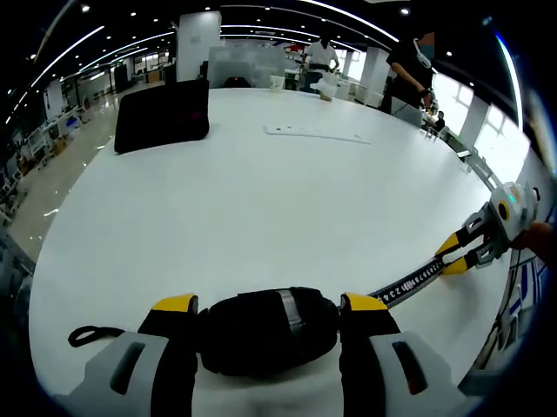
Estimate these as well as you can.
1. What's the depth to the point at (278, 60)?
Approx. 784 mm
2. What's the depth to the point at (292, 86)?
Approx. 2577 mm
3. What's the depth to the point at (274, 62)?
Approx. 791 mm
4. What's the depth to the point at (422, 190)?
Approx. 341 mm
5. What's the depth to the point at (332, 241)?
Approx. 215 mm
